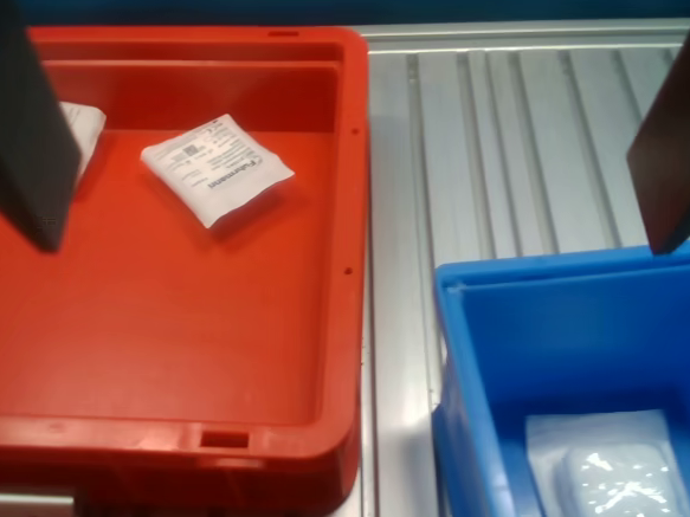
which farther the point at (111, 218) vs the point at (408, 470): The point at (111, 218)
which farther the point at (678, 463) vs the point at (541, 161): The point at (541, 161)
camera-to-point at (419, 92) distance: 566 mm
depth reading for the point at (539, 202): 495 mm
depth to the point at (212, 163): 486 mm
